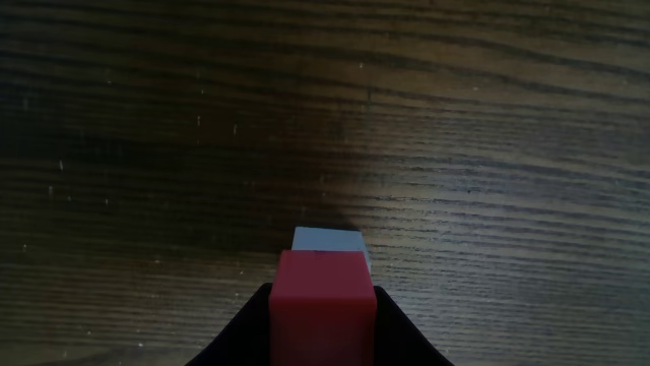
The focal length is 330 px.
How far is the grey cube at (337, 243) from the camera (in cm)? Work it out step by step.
Actual span ≈ 2.7 cm
Endpoints: (295, 233), (366, 251)
Span in the image = √((366 − 295)² + (251 − 233)²) = 73 px
Distance = focal length × actual span / span in the image = 330 × 2.7 / 73 = 12.2 cm
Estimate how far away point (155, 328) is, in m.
0.138
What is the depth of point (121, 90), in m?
0.114
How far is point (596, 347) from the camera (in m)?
0.146
